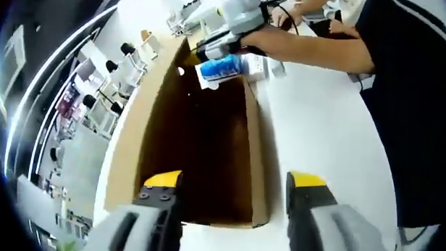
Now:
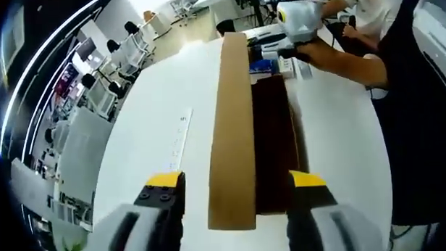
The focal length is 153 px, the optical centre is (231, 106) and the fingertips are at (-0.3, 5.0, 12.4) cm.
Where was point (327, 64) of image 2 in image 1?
[282, 52]
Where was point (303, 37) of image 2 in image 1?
[244, 26]
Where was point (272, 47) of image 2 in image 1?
[215, 44]
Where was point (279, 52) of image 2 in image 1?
[224, 48]
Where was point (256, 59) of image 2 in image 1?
[203, 60]
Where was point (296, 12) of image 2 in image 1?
[230, 1]
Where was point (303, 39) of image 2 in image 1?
[245, 29]
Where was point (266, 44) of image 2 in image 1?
[210, 43]
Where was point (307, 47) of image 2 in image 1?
[252, 37]
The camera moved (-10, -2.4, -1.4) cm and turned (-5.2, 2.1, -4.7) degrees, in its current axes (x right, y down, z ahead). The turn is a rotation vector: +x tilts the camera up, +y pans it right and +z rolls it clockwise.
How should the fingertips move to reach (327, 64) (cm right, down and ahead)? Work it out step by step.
Same point in image 1: (282, 52)
Lens distortion: too large to triangulate
Depth ≈ 25.1 cm
Right of the camera ≈ 18.9 cm
Down from the camera ≈ -8.3 cm
Offset = (right, down, depth) − fingertips = (18.9, -8.3, 25.1) − (-0.3, 5.0, 12.4) = (19.2, -13.3, 12.7) cm
Between the fingers? no
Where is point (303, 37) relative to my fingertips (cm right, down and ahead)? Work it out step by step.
Same point in image 1: (244, 26)
Lens distortion: too large to triangulate
Depth ≈ 23.9 cm
Right of the camera ≈ 13.2 cm
Down from the camera ≈ -12.8 cm
Offset = (right, down, depth) − fingertips = (13.2, -12.8, 23.9) − (-0.3, 5.0, 12.4) = (13.5, -17.8, 11.5) cm
Between the fingers? no
